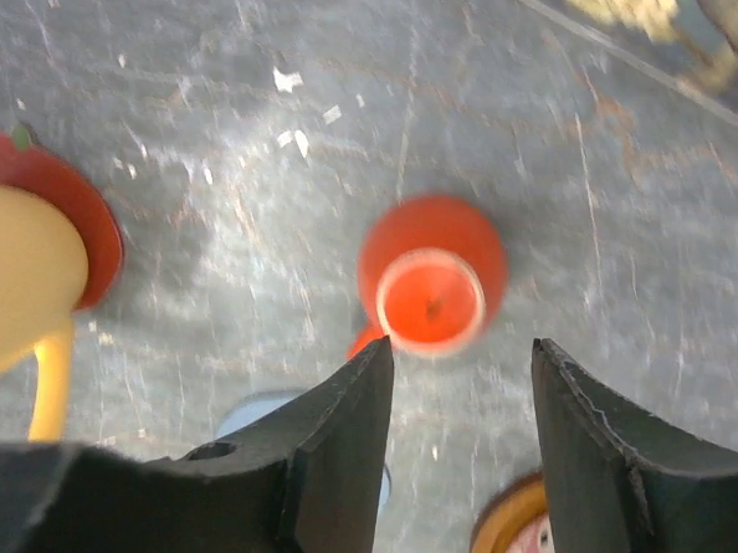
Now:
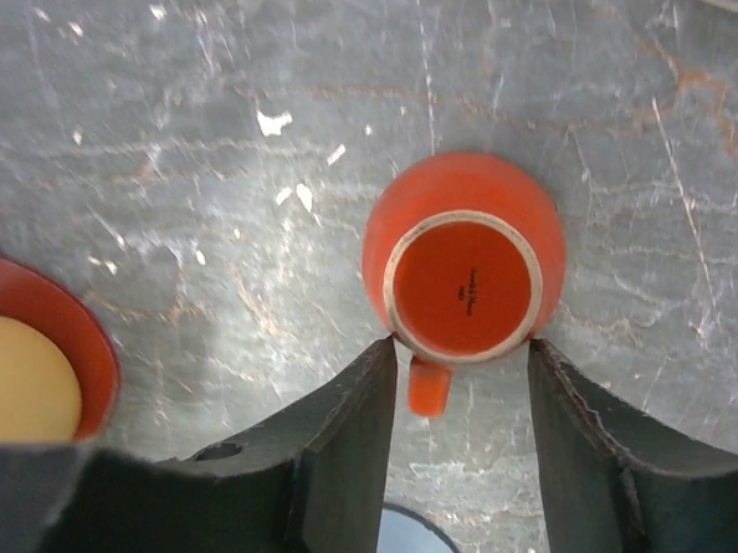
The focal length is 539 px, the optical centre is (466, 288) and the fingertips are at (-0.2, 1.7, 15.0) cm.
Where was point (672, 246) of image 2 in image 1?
[575, 228]
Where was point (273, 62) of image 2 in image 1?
[294, 33]
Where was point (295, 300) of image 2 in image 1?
[279, 222]
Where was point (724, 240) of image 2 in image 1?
[613, 230]
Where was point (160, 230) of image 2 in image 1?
[179, 148]
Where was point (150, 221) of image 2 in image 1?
[172, 140]
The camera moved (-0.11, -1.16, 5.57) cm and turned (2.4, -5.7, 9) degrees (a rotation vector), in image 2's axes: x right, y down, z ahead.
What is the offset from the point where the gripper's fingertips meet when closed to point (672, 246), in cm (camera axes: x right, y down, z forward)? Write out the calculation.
Same point in image 1: (575, 228)
Lens distortion: small
Corrected for the turn = (575, 228) rotated by (-2.4, 5.7, -9) degrees = (622, 229)
Disparity in x = 622 - 672 = -50 px
Pixels from centre = 622 - 466 = 156 px
Depth = (focal length * move right - pixels from centre * move ahead) / disparity = (539 * (-0.11) - 156 * 5.57) / (-50) = (-59.29 - 868.92) / (-50) = -928.21 / (-50) = 18.6 cm
Right of the camera = (x - centre x) * depth / focal length = (672 - 466) * 18.6 / 539 = 7.1 cm
Down from the camera = (y - centre y) * depth / focal length = (246 - 288) * 18.6 / 539 = -1.4 cm
Offset = (right, down, depth) - fingertips = (7.1, -1.4, 18.6) - (-0.2, 1.7, 15.0) = (7.3, -3.1, 3.6) cm
Between the fingers? no
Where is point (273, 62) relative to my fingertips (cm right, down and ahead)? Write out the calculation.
Same point in image 1: (294, 33)
Lens distortion: small
Corrected for the turn = (294, 33) rotated by (-2.4, 5.7, -9) degrees = (320, 91)
Disparity in x = 320 - 273 = 47 px
Pixels from centre = 320 - 466 = -146 px
Depth = (focal length * move right - pixels from centre * move ahead) / disparity = (539 * (-0.11) - (-146) * 5.57) / 47 = (-59.29 - (-813.22)) / 47 = 753.93 / 47 = 16.0 cm
Right of the camera = (x - centre x) * depth / focal length = (273 - 466) * 16.0 / 539 = -5.7 cm
Down from the camera = (y - centre y) * depth / focal length = (62 - 288) * 16.0 / 539 = -6.7 cm
Offset = (right, down, depth) - fingertips = (-5.7, -6.7, 16.0) - (-0.2, 1.7, 15.0) = (-5.5, -8.4, 1.0) cm
Between the fingers? no
